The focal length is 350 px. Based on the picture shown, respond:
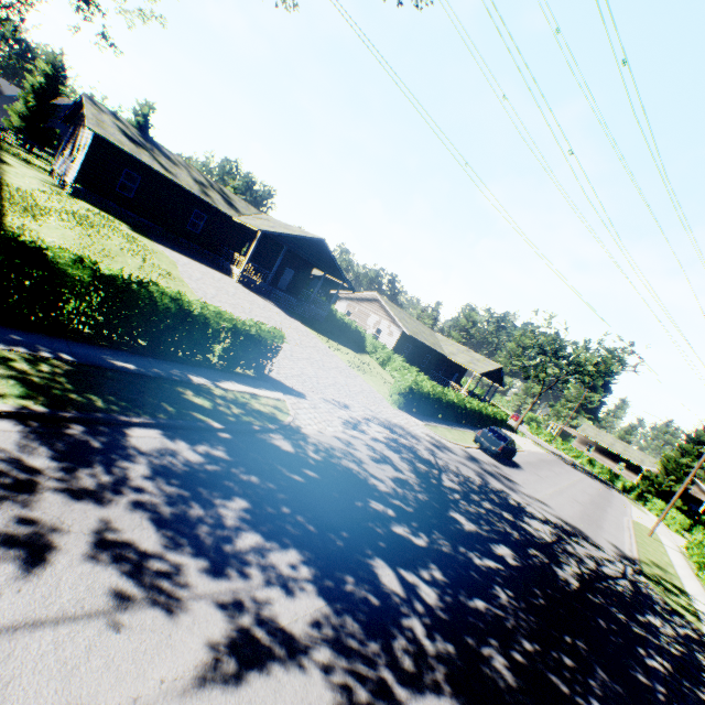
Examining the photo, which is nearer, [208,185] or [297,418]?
[297,418]

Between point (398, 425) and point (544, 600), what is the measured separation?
9213 mm

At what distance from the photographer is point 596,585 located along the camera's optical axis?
1126cm

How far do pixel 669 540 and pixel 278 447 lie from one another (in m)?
36.7

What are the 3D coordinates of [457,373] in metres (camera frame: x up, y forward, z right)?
(-3.06, 50.19, 14.98)

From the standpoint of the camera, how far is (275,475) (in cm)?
761

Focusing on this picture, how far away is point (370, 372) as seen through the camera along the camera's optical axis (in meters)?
25.7

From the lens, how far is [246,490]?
659 cm

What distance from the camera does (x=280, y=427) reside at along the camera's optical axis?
9.81 metres

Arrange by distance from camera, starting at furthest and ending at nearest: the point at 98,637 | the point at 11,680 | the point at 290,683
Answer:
the point at 290,683
the point at 98,637
the point at 11,680

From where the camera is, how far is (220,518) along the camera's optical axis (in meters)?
5.61

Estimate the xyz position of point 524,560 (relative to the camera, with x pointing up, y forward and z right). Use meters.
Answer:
(-6.01, 10.21, 4.99)

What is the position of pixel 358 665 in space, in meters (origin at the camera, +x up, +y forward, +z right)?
(-3.99, 4.49, 0.08)

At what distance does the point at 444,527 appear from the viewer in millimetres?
9484

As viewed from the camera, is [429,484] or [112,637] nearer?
[112,637]

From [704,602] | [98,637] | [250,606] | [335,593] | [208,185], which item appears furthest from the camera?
[208,185]

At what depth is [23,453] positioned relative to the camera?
15.9ft

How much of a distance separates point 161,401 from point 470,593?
25.3 ft

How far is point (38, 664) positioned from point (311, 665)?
2.70 meters

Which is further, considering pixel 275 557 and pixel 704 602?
pixel 704 602

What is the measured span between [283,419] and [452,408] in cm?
1849

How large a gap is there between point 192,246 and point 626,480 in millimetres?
61762

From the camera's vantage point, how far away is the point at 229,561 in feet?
16.2
